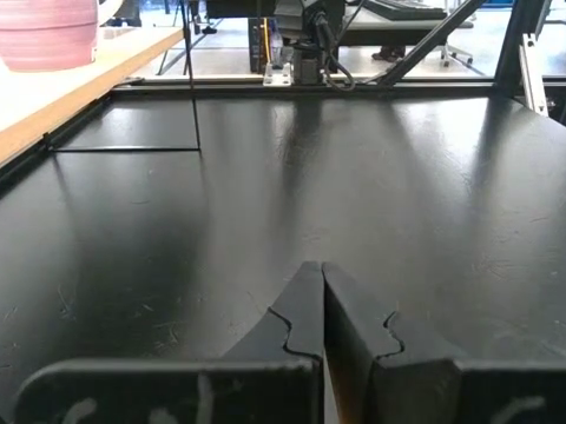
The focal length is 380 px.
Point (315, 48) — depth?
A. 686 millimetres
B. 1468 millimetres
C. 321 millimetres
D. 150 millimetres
A. 686 millimetres
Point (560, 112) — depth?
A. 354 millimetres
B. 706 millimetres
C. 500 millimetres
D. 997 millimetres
B. 706 millimetres
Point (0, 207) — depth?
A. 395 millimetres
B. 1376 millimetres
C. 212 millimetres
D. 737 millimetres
A. 395 millimetres
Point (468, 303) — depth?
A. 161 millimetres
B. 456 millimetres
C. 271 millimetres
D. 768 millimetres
C. 271 millimetres
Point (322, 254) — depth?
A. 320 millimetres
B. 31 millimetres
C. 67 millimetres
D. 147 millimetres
A. 320 millimetres
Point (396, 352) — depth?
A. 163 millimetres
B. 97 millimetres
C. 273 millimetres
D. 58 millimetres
D. 58 millimetres
